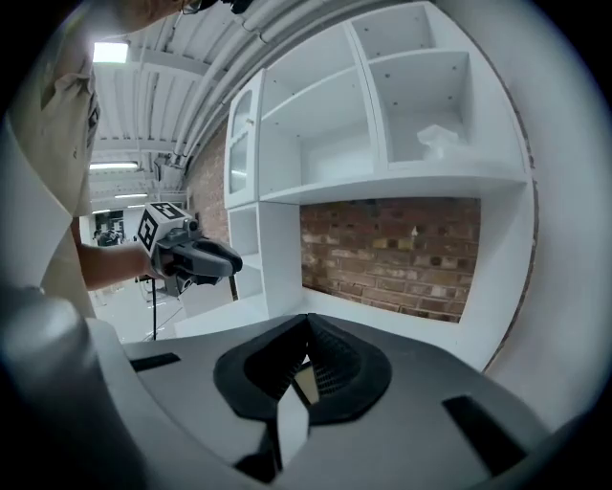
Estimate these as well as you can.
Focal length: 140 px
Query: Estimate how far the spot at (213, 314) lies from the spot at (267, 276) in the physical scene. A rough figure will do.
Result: Approx. 39 cm
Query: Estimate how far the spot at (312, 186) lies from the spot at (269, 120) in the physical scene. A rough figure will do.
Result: Approx. 38 cm
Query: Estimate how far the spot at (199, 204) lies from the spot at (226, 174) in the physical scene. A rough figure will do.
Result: Approx. 209 cm
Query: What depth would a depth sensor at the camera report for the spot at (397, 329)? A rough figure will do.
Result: Approx. 46 cm
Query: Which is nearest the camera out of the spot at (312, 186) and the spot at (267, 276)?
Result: The spot at (312, 186)
